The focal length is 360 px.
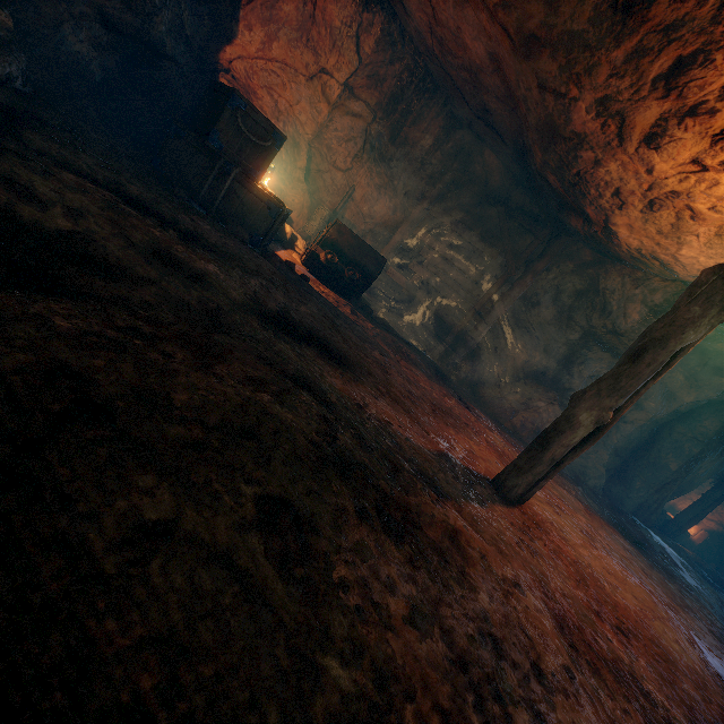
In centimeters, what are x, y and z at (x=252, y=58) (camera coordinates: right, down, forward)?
(-246, -686, 817)

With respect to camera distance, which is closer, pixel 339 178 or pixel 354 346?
pixel 354 346

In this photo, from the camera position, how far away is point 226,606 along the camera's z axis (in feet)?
3.48

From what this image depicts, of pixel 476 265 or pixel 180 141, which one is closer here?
pixel 180 141

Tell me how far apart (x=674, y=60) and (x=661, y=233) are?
322 cm

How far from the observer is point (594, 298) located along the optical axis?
30.7ft

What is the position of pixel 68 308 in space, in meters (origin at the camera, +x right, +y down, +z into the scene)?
(-1.35, -0.25, 1.66)

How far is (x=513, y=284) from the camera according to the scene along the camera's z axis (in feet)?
29.7

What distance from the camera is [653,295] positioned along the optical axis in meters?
8.34

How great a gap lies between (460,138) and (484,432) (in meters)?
7.92

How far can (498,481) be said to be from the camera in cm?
417

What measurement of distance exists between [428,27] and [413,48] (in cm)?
112

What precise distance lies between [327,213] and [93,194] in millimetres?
7400

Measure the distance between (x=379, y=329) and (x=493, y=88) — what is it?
5.16 m

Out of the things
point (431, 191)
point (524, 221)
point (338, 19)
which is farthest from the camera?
point (431, 191)

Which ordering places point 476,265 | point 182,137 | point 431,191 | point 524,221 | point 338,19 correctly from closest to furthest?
point 182,137
point 338,19
point 524,221
point 431,191
point 476,265

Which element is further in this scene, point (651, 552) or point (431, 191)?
point (431, 191)

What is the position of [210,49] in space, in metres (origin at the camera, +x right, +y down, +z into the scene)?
(-3.25, -6.73, 7.79)

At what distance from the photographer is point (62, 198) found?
101 inches

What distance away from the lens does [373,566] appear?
1.57 metres

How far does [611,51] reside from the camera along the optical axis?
13.2ft

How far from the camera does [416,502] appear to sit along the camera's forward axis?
7.77 ft

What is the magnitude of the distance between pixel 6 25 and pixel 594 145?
7509 mm
